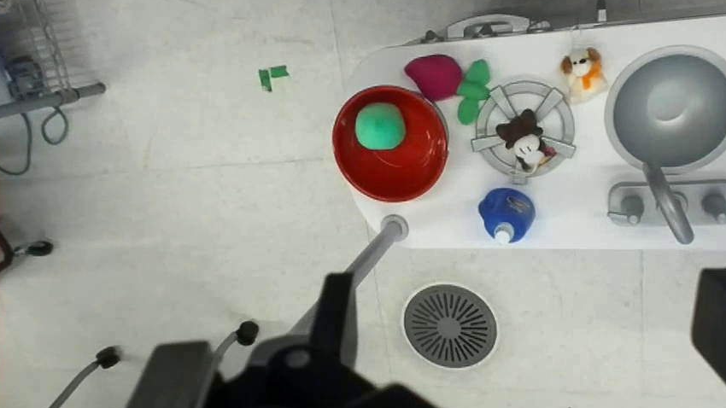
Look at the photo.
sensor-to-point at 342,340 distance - 13 cm
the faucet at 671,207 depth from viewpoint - 66 cm
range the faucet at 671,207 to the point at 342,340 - 64 cm
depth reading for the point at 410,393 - 10 cm
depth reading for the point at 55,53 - 162 cm
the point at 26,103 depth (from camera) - 142 cm
